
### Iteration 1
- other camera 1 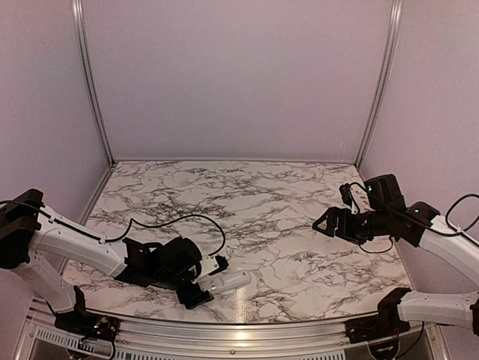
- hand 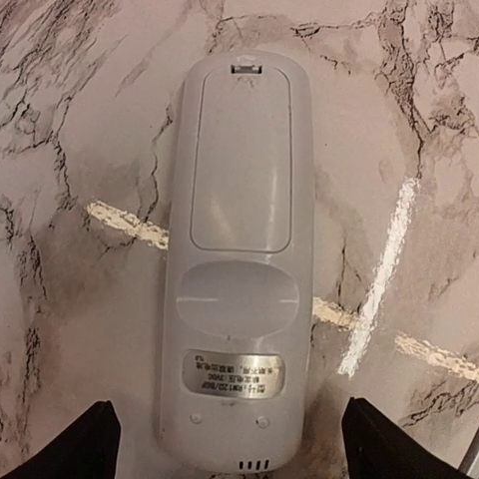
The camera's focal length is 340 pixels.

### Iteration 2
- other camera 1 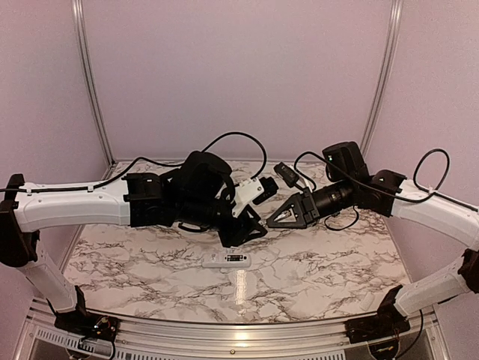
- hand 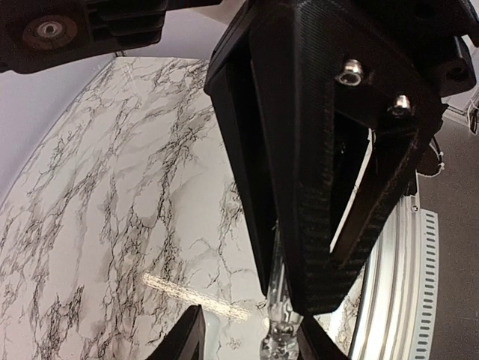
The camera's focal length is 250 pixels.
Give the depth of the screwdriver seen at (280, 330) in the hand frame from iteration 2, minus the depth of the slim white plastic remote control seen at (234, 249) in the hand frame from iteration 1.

-2.1 cm

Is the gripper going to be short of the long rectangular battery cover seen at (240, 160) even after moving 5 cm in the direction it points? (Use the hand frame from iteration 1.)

No

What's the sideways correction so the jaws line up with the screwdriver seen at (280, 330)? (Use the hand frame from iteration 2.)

Right: 1.0 cm

